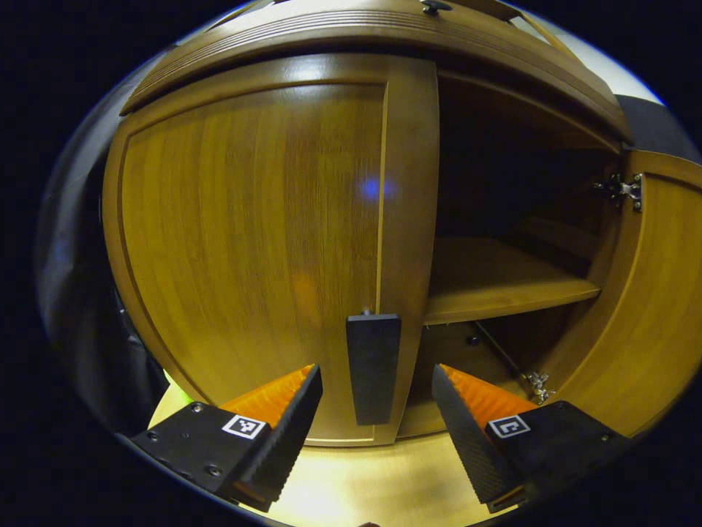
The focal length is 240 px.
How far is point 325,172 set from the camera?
0.116 meters

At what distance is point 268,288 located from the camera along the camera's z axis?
5.74 inches

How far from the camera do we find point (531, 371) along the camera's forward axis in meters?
0.263

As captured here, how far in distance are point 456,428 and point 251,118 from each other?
0.700 feet

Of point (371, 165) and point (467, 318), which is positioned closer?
point (371, 165)

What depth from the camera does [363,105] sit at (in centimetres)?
9.9

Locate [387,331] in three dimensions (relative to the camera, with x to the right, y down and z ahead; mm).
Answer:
(21, 46, 134)

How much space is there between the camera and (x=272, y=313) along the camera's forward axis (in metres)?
0.154

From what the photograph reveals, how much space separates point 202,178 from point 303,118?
73 millimetres

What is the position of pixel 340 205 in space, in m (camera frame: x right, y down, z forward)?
(-0.006, -0.036, 0.124)

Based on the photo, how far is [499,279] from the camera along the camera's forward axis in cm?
20.5

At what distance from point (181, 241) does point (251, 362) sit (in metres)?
0.125

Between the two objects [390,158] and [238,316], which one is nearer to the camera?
[390,158]

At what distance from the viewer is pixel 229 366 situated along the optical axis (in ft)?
0.584

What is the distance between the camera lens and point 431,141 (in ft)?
0.344

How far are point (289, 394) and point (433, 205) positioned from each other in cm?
14.0
